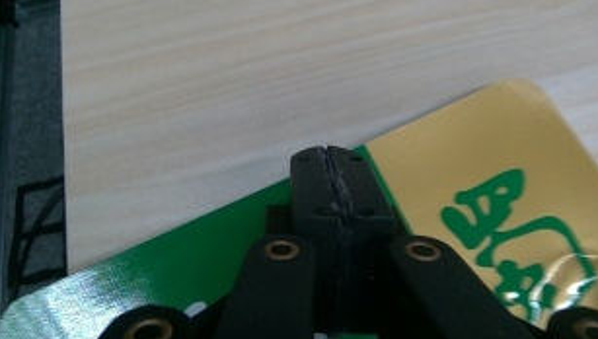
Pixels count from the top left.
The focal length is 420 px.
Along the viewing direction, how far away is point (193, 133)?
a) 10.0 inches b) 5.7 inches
b)
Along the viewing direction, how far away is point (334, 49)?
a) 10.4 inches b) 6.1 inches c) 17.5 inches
b)
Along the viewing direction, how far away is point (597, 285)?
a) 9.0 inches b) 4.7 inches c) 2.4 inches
b)
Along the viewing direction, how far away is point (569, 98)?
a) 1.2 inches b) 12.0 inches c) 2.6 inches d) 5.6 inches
d)
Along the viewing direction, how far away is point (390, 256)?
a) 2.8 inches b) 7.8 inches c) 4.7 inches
a)
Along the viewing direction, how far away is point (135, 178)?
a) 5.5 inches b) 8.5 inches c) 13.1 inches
a)
